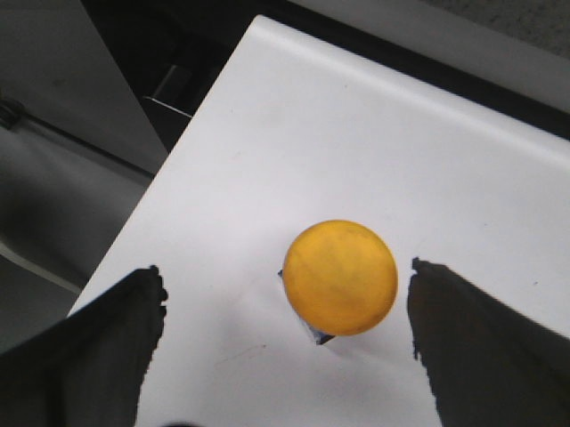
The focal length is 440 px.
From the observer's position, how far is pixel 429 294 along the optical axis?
4.16 inches

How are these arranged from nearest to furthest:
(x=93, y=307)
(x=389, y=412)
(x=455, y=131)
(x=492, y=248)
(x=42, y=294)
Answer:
1. (x=93, y=307)
2. (x=389, y=412)
3. (x=492, y=248)
4. (x=455, y=131)
5. (x=42, y=294)

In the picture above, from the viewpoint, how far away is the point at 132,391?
9.5 centimetres

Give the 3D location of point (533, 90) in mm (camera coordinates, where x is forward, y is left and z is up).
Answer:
(237, -133, 56)

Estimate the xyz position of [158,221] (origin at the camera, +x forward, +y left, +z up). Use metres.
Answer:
(0.224, 0.065, -0.014)

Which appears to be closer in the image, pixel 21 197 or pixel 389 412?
pixel 389 412

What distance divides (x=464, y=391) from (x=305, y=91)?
19.3cm

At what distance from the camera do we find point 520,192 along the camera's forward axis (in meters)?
0.235

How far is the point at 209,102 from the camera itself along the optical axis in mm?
247

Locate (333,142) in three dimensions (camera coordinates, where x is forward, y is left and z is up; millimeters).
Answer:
(241, -26, 28)

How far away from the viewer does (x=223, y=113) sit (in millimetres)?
245

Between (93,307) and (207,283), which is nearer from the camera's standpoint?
(93,307)

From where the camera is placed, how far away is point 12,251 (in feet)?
2.072

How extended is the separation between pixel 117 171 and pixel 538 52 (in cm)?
96.1

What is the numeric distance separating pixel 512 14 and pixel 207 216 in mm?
168

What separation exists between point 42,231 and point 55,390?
1.034 metres

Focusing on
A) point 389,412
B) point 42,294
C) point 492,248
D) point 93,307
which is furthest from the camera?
point 42,294

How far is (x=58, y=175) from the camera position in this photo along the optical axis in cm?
101.0

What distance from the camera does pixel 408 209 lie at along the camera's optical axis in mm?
230

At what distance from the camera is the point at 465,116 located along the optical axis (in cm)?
24.9

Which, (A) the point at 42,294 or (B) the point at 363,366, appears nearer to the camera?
(B) the point at 363,366

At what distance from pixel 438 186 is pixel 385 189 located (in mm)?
29

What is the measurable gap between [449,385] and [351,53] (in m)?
0.208
